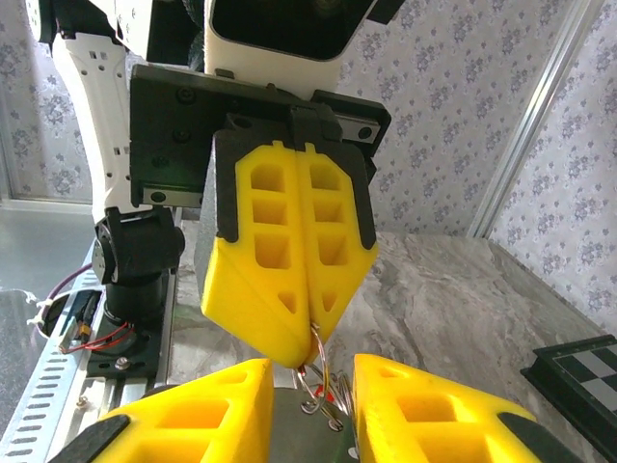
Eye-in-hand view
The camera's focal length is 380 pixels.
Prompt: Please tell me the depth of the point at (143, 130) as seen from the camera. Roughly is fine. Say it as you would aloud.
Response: thirteen centimetres

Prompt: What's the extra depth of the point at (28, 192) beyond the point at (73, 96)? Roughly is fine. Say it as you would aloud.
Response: twenty-eight centimetres

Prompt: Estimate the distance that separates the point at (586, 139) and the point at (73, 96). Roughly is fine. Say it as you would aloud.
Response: eighty-seven centimetres

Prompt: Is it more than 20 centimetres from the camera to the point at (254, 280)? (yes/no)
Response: no

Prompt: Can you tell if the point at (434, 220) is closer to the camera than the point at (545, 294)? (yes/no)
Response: no

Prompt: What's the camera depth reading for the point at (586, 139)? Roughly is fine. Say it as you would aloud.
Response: seventy-four centimetres

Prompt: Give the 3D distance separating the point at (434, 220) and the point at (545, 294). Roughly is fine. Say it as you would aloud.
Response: twenty-nine centimetres

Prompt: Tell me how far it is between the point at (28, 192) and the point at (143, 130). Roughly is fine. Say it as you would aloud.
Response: seventy centimetres

